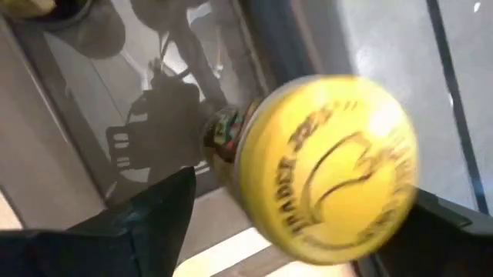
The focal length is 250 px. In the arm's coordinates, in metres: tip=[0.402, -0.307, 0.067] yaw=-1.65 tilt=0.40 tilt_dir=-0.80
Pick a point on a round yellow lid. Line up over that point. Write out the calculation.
Round yellow lid: pixel (331, 161)
Where the gripper would land: (270, 180)
Error right in the image ≈ -0.001 m
Error up in the image ≈ 0.016 m
Image right, in the arm's axes = (cos(yaw), sin(yaw)) = (cos(-1.65), sin(-1.65)) = (-0.079, -0.997)
Image up, in the arm's axes = (-sin(yaw), cos(yaw)) = (0.997, -0.079)
Move = error right × image right + error up × image up = -0.001 × (-0.079, -0.997) + 0.016 × (0.997, -0.079) = (0.016, 0.000) m
Target = tip + move = (0.402, -0.307) + (0.016, 0.000) = (0.418, -0.307) m
Distance to move = √(0.016² + 0.000²) = 0.016 m
Already lined up (within 0.02 m)? 0.016 < 0.02, so yes
